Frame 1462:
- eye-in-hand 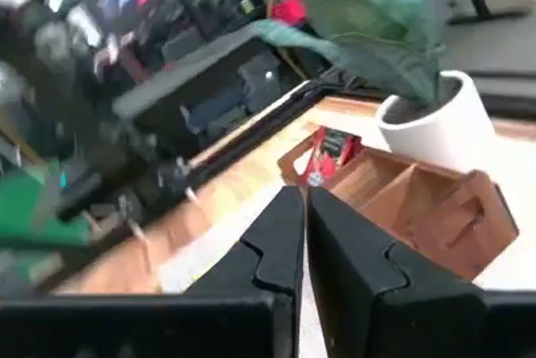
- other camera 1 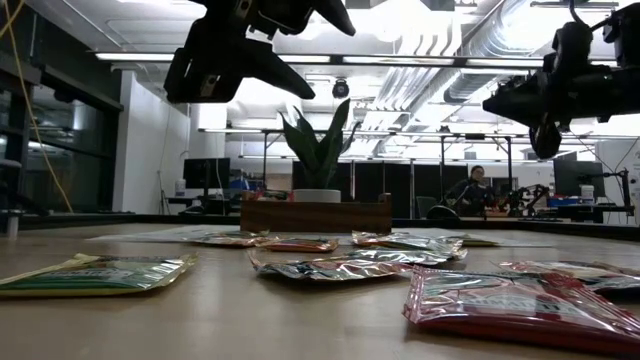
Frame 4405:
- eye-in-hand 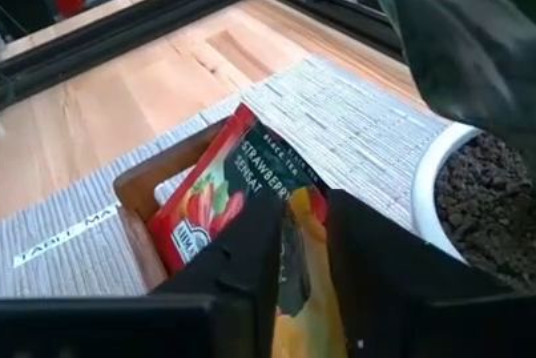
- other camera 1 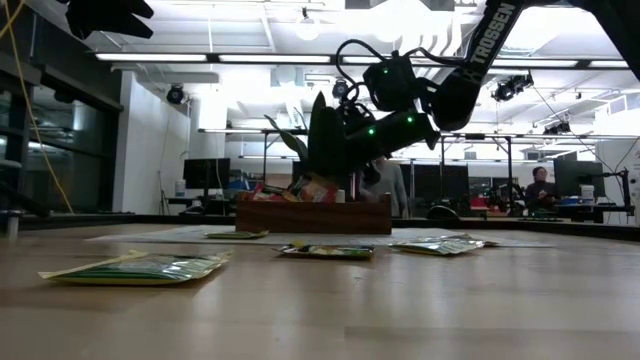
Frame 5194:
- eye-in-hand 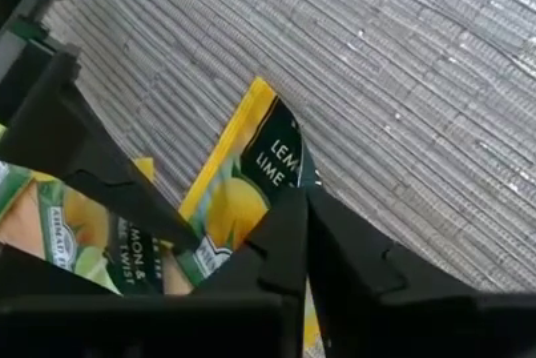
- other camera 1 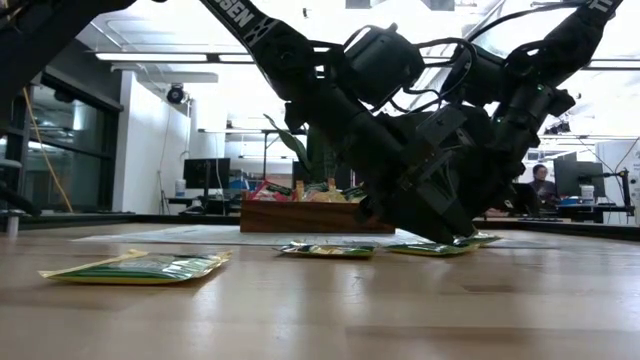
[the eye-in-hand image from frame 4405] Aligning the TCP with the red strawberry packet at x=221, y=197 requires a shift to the left.
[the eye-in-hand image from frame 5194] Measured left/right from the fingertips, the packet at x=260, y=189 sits 0.5 inches left.
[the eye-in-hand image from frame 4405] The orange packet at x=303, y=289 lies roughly 1.1 inches from the fingertips.
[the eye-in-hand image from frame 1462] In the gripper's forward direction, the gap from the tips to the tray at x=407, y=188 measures 8.9 inches.
